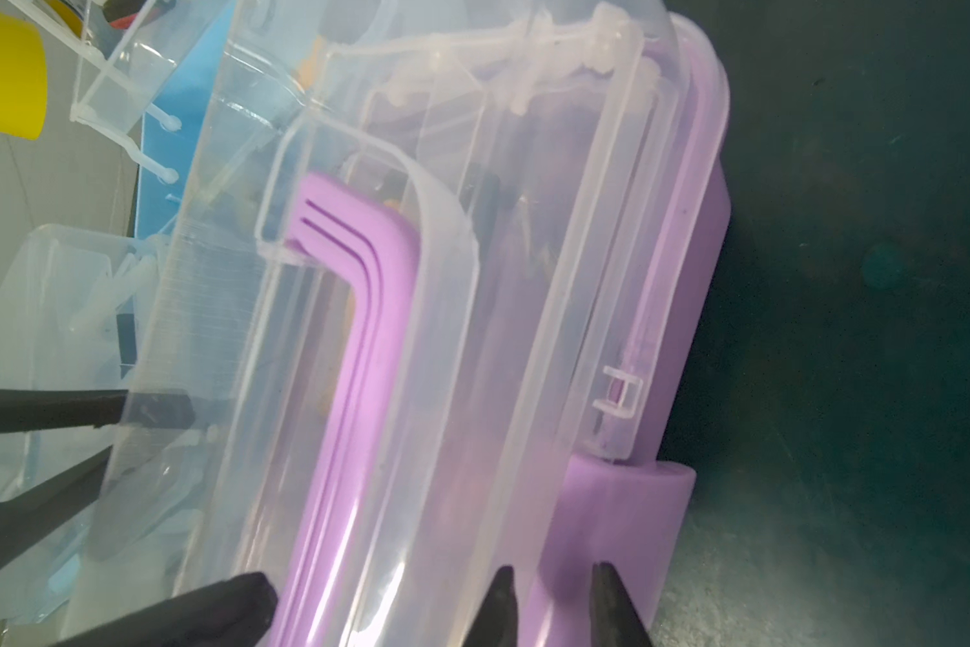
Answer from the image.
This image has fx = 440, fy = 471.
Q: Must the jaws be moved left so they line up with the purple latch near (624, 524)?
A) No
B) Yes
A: A) No
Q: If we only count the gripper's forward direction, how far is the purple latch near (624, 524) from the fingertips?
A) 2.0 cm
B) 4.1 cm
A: A) 2.0 cm
